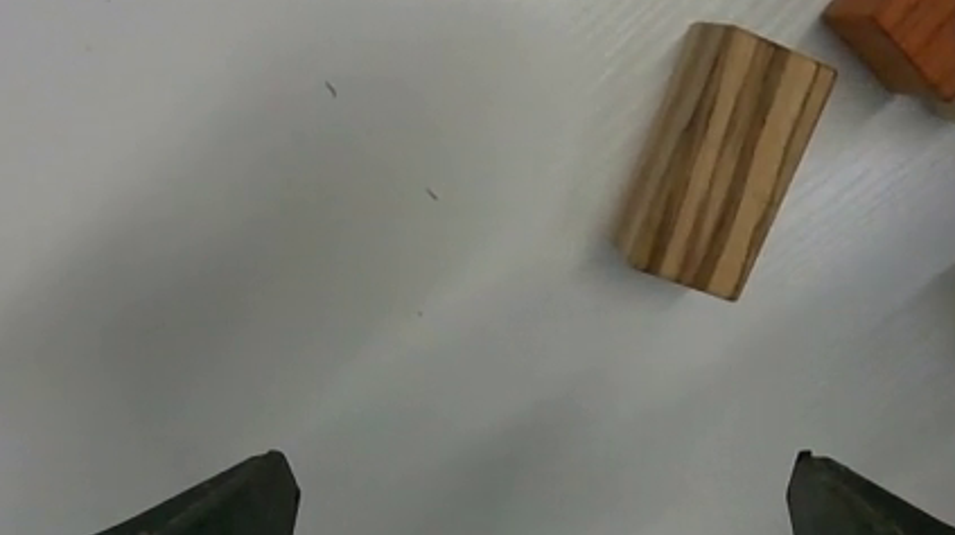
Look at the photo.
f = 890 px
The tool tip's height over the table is 3.9 inches.
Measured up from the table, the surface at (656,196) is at 1.0 inches.
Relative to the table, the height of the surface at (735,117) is 1.1 inches.
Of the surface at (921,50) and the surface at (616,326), the surface at (616,326) is lower.
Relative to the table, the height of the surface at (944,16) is 1.1 inches.
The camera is 9.1 inches above the table.
